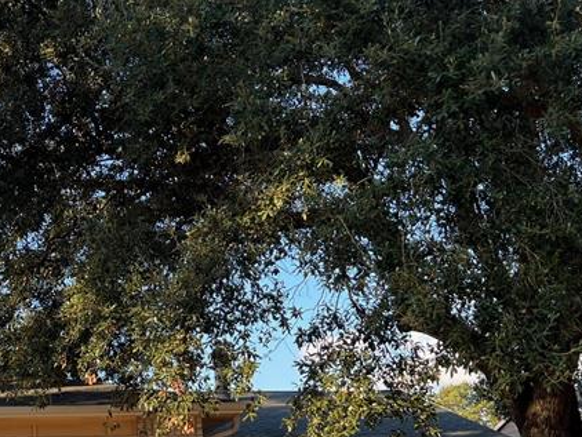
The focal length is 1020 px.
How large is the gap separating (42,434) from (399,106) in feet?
20.7

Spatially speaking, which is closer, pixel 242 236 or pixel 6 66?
pixel 242 236

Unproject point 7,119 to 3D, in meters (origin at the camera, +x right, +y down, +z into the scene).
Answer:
(-3.12, -1.09, 11.23)

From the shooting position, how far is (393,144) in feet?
30.4

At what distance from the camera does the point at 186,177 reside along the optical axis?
1133 centimetres

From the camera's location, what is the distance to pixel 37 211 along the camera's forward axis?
11698mm

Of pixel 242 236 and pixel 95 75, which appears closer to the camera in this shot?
pixel 242 236

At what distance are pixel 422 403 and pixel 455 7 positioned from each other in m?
3.45

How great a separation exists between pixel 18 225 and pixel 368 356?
454cm

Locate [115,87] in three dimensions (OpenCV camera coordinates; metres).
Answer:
(-1.81, -1.34, 10.62)

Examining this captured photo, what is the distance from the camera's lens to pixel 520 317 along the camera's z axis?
27.1 feet

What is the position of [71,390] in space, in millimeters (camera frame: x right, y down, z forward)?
(-2987, 2331, 13581)

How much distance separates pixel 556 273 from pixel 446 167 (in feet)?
4.06

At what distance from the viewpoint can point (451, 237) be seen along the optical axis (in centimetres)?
898

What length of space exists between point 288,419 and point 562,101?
3.76 metres

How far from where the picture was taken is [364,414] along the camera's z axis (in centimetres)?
873

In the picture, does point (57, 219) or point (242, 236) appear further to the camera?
point (57, 219)

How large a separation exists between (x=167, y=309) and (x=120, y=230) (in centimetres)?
170

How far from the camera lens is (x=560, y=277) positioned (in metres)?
8.45

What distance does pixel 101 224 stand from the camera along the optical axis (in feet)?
35.1

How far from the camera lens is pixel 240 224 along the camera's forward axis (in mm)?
9173
